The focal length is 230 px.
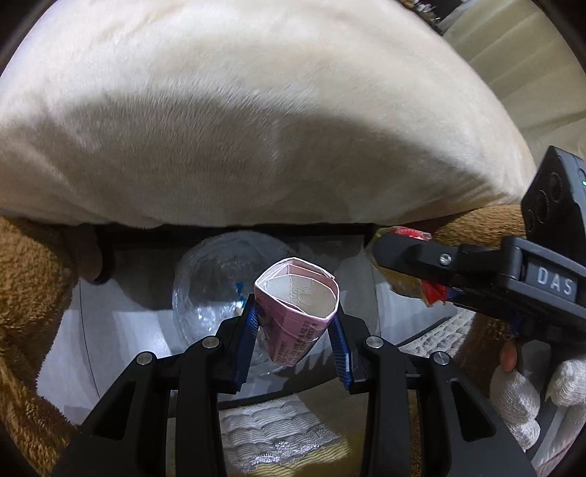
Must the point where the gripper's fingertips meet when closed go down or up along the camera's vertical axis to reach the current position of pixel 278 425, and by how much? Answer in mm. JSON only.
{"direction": "down", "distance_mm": 242}

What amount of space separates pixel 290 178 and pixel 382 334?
60.5cm

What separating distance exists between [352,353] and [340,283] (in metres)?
0.518

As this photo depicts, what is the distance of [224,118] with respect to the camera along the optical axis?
0.289ft

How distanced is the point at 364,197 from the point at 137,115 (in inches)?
7.08

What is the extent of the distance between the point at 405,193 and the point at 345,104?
0.405 ft

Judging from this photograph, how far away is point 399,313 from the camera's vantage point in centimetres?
63.4

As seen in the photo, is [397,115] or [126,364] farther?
[126,364]

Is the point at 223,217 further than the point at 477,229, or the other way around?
the point at 477,229

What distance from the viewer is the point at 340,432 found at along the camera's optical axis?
0.233m

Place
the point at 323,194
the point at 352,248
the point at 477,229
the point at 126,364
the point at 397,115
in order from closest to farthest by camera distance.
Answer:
the point at 397,115
the point at 323,194
the point at 477,229
the point at 126,364
the point at 352,248

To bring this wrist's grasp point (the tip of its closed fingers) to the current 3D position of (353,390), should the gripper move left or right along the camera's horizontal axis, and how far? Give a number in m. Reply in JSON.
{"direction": "right", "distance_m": 0.020}

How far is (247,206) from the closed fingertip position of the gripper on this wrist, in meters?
0.085

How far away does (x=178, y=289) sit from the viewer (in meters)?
0.310

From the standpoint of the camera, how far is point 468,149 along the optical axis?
0.491 feet

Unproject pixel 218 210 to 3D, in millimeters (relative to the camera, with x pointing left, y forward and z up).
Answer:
(59, 168, 27)

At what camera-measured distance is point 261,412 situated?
1.017ft

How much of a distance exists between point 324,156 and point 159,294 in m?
0.445

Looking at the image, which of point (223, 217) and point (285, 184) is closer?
point (285, 184)

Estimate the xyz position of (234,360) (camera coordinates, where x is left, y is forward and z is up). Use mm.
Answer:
(21, 69, -40)

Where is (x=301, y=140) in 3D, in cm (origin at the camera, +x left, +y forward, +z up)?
(-0.4, 11.2, 5.6)

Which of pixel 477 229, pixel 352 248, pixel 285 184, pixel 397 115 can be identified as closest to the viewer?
pixel 397 115

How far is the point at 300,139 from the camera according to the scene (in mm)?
112

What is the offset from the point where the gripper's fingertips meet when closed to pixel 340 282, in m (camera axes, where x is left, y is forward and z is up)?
(-0.119, 0.447, -0.063)

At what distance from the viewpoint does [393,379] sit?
5.6cm

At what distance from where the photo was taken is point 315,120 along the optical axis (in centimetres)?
10.1
